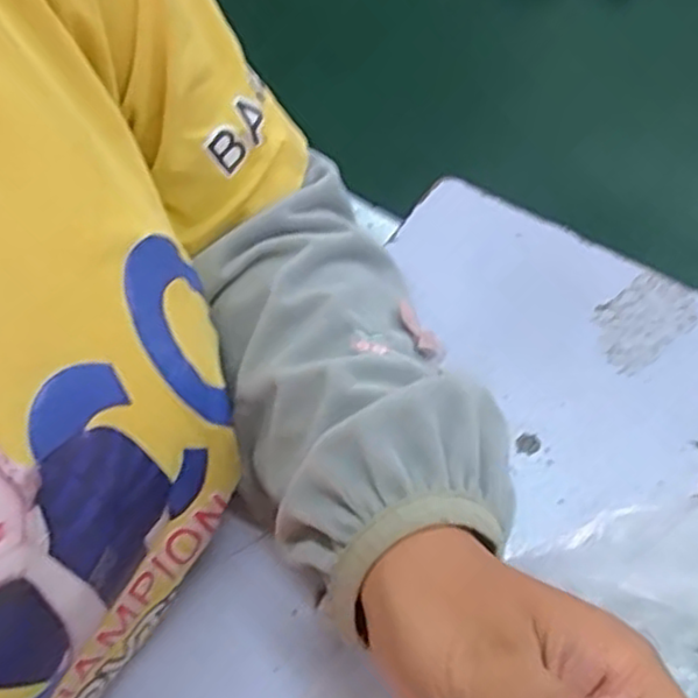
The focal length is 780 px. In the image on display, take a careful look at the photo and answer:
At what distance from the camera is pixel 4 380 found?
0.761ft

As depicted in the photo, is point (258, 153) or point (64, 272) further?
point (258, 153)

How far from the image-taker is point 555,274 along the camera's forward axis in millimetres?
410

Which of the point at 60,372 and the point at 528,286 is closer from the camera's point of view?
the point at 60,372

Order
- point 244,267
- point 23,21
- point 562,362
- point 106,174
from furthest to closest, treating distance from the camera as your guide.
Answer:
point 562,362 → point 244,267 → point 106,174 → point 23,21

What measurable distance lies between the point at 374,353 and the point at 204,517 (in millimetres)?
92

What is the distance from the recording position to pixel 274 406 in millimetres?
295

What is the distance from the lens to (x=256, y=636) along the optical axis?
0.337m

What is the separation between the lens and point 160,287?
10.85 inches

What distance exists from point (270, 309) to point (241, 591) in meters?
0.127

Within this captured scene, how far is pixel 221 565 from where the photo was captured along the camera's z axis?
0.353 m

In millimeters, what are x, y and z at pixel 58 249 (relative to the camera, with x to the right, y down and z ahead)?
(-87, -30, 245)

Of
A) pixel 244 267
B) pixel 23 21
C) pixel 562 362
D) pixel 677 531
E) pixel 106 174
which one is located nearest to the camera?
pixel 23 21

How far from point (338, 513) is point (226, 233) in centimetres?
14.1

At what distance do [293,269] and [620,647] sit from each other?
19.2 cm

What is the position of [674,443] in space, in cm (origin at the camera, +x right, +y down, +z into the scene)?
(15.4, 4.5, 35.7)

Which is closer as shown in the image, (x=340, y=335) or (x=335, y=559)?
(x=335, y=559)

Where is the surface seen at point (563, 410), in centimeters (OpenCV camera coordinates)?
(10.5, 3.0, 37.3)

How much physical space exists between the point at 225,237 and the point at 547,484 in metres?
0.180

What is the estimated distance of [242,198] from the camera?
335mm

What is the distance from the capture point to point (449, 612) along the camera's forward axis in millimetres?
207

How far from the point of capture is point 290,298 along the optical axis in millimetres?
312

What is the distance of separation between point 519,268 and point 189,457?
212mm
